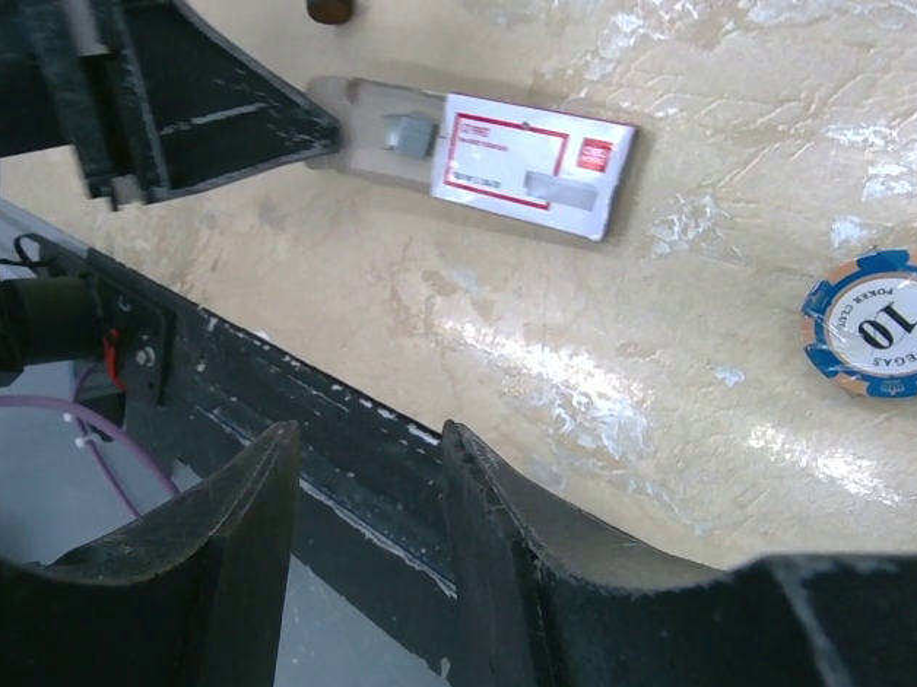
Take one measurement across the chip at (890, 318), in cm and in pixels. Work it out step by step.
Physical size ≈ 3.9 cm
Edge pixels: (890, 250), (890, 397)
Apparent size = 397 - 250 = 147 px
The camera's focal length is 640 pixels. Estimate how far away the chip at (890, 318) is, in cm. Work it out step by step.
Depth = focal length · physical size / apparent size = 640 · 3.9 / 147 = 17.0 cm
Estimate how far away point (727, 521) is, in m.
0.216
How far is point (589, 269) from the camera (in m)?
0.236
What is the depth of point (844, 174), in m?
0.182
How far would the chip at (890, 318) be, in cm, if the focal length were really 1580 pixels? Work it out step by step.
Depth = focal length · physical size / apparent size = 1580 · 3.9 / 147 = 41.9 cm
